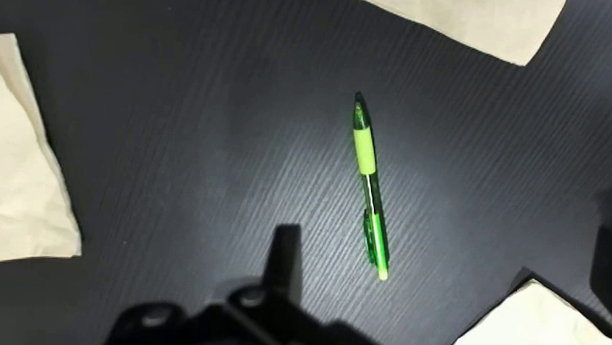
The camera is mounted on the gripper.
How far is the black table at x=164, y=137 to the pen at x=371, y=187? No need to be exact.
14 cm

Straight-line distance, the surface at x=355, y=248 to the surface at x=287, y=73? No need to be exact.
14 cm

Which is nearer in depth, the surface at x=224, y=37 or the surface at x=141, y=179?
the surface at x=224, y=37

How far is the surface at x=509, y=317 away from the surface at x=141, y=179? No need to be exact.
29 cm

